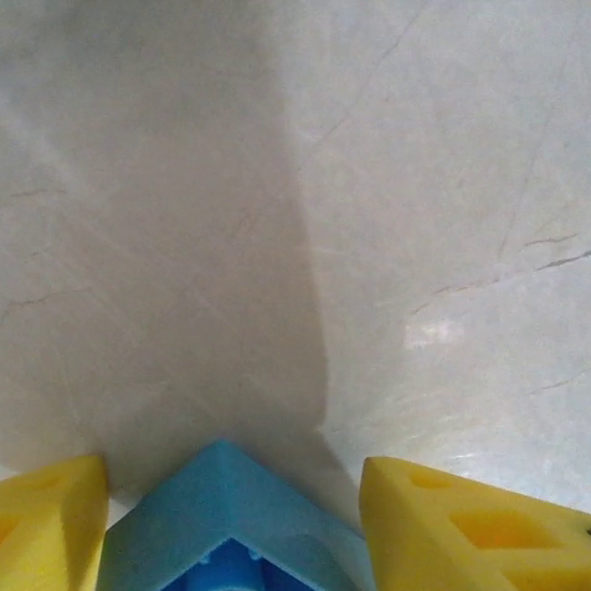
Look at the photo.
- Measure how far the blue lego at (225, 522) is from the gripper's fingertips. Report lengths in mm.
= 20
